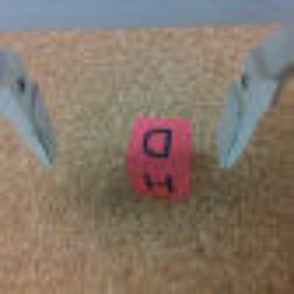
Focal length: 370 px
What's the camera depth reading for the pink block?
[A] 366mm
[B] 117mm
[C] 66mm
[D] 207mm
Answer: [D] 207mm
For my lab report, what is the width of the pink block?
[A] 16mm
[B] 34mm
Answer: [B] 34mm
